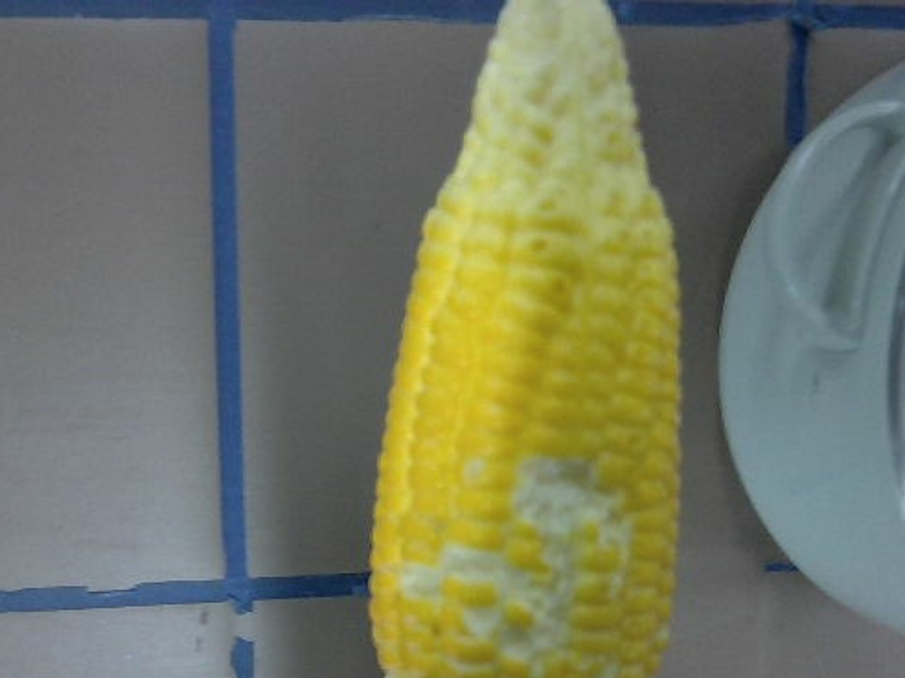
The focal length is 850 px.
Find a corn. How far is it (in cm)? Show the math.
Pixel: (530, 478)
Opposite edges: (385, 433), (675, 447)
Span in pixels = sqrt((675 - 385)**2 + (447 - 433)**2) = 290 px
True span ~ 4.3 cm
Distance from the camera = focal length * true span / span in pixels = 850 * 4.3 / 290 = 12.6 cm
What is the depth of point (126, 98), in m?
0.346
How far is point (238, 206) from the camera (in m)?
0.355
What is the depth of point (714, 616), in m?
0.397
